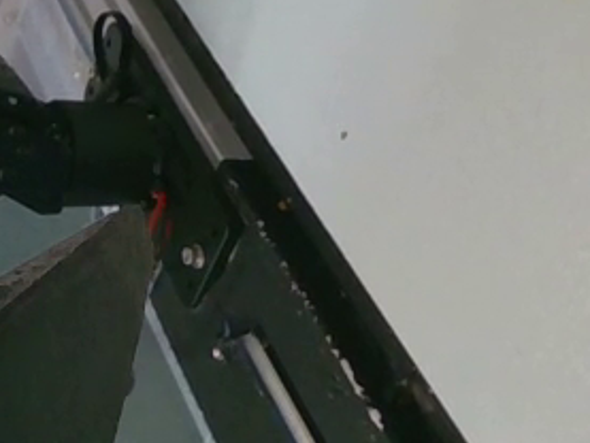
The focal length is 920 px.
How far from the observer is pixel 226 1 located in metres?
0.524

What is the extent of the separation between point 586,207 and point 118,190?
0.300 meters

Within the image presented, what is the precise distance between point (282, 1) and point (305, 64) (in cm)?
4.1

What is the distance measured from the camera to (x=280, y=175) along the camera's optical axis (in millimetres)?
497

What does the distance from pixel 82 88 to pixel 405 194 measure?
33.7 cm

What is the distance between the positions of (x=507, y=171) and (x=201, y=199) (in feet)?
0.724

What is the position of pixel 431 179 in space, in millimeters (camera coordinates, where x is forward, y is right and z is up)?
(394, 59, 18)

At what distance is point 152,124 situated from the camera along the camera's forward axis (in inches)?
21.79

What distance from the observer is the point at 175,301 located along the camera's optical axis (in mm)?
566

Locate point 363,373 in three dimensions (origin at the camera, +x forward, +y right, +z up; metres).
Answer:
(0.442, 0.033, -0.071)

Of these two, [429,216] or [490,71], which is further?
[429,216]

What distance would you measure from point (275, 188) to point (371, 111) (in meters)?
0.095

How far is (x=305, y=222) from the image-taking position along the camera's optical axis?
1.579 ft

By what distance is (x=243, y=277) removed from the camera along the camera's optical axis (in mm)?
512

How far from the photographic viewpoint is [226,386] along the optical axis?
1.719ft

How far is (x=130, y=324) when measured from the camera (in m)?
0.147

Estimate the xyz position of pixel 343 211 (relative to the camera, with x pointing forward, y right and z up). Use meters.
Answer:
(0.443, 0.024, 0.005)

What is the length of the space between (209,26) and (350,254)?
180 mm

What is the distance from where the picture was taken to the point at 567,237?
13.18 inches
